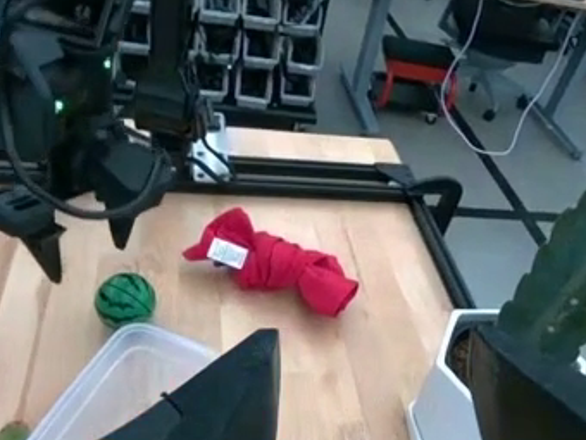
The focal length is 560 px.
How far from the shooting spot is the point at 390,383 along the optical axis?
0.603 metres

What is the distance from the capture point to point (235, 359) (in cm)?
8.8

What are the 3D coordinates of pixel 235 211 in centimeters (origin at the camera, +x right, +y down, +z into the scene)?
(-6.9, -1.0, 68.5)

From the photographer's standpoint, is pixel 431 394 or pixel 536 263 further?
pixel 431 394

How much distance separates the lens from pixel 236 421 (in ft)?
0.230

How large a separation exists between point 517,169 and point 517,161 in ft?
0.315

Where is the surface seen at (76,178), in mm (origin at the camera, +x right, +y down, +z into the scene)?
(-178, -33, 471)

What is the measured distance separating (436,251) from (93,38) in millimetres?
529

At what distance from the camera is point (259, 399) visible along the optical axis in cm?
8.1

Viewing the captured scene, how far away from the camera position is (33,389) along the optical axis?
53.4 cm

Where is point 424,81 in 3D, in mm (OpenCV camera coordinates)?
(675, -700, 2857)

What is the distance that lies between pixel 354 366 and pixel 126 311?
252 millimetres

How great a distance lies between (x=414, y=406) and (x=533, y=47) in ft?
9.333

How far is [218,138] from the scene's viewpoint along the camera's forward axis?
0.865 m

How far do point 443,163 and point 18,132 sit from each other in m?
2.428

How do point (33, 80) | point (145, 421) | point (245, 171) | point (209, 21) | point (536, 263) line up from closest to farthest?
1. point (145, 421)
2. point (33, 80)
3. point (536, 263)
4. point (245, 171)
5. point (209, 21)

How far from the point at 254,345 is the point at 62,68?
36.4 cm

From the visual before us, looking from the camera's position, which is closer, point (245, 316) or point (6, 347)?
point (6, 347)

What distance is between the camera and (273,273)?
0.658 meters

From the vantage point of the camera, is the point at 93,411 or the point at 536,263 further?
the point at 93,411

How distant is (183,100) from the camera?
2.300 ft

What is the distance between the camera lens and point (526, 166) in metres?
2.736

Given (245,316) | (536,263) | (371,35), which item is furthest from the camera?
(371,35)
